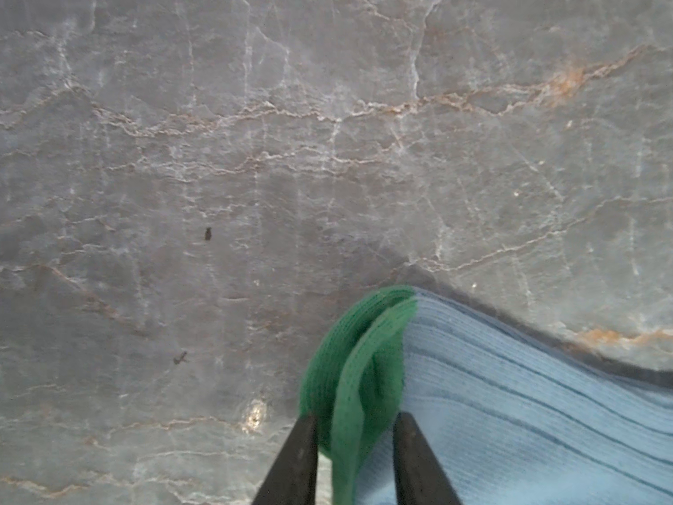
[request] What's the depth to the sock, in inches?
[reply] Approximately 4.8 in
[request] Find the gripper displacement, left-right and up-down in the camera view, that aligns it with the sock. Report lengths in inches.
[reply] Right by 3.4 in, then down by 1.1 in
